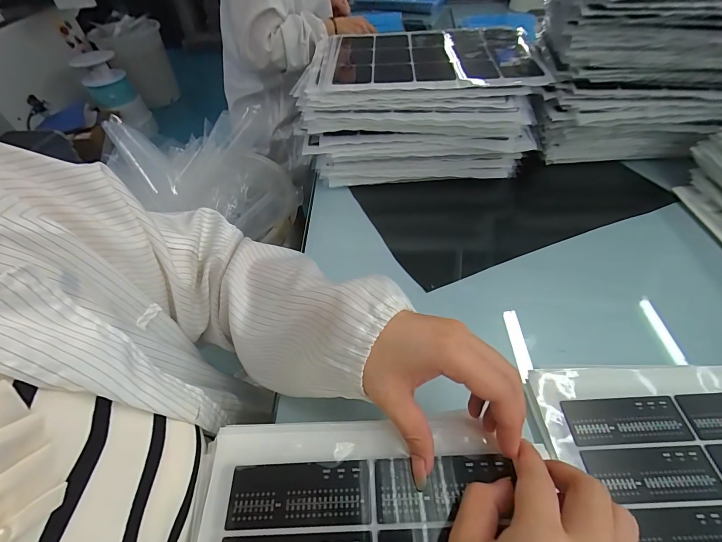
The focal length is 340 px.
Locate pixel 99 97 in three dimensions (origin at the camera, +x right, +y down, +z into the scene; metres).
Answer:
(-1.458, -0.969, 1.886)

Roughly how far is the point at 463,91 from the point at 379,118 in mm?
106

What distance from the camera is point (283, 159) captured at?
3.268 feet

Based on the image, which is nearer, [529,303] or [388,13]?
[529,303]

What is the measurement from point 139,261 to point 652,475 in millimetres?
422

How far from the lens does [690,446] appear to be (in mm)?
267

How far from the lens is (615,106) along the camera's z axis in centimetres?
43.9

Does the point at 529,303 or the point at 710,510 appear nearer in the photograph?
the point at 710,510

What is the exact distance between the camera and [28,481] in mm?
149

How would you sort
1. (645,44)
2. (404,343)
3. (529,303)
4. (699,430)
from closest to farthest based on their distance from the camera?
(404,343) → (699,430) → (645,44) → (529,303)

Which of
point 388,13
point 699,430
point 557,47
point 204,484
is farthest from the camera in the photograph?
point 388,13

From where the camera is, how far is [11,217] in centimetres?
18.4

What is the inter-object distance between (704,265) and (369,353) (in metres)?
0.65

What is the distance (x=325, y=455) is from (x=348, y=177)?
0.38 meters

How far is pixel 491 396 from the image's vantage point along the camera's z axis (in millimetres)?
205

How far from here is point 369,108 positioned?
1.416ft

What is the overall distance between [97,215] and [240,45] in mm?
723

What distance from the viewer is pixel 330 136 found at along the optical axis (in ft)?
1.55

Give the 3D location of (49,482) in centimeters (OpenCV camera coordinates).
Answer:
(-14.4, 9.8, 15.6)

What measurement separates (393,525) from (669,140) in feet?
1.97

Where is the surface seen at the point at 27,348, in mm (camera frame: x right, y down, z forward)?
(-159, 37, 161)

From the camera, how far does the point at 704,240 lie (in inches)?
20.58

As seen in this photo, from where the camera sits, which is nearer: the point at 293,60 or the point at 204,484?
the point at 204,484
